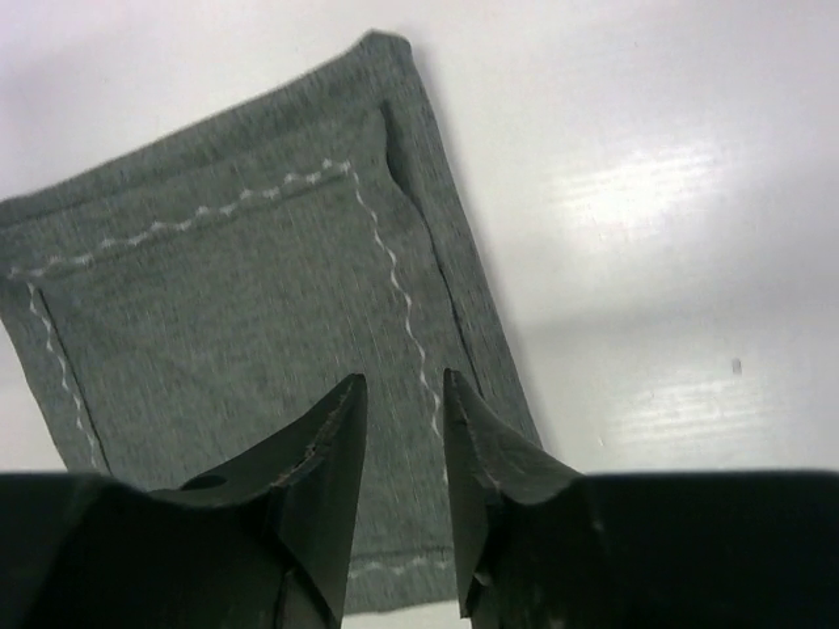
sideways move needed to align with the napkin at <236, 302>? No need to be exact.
left: 8 cm

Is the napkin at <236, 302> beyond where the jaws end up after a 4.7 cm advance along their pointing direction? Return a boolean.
true

